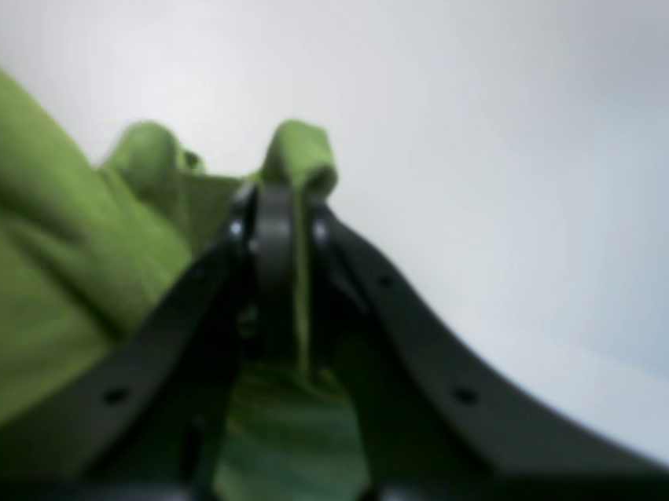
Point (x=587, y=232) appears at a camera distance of 9.2 inches.
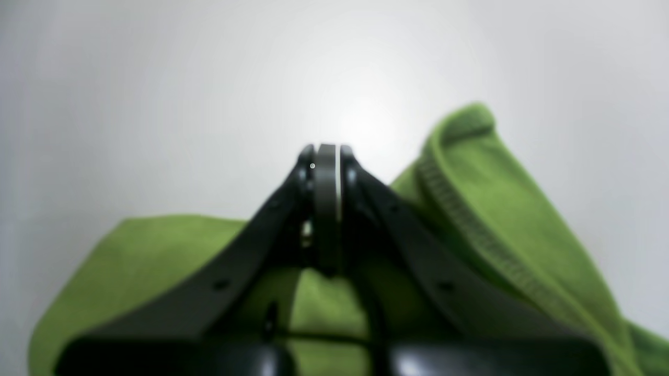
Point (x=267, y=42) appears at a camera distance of 6.2 inches.
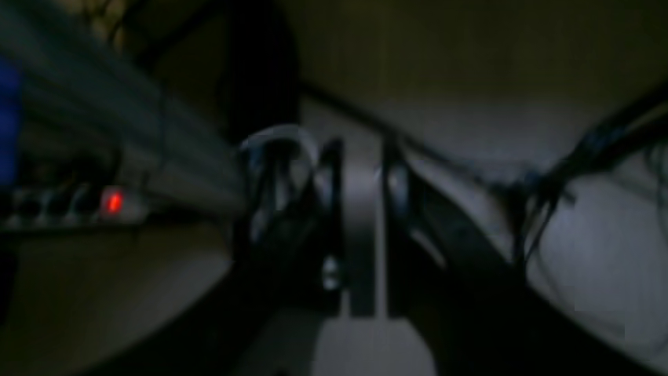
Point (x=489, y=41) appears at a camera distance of 9.6 inches.
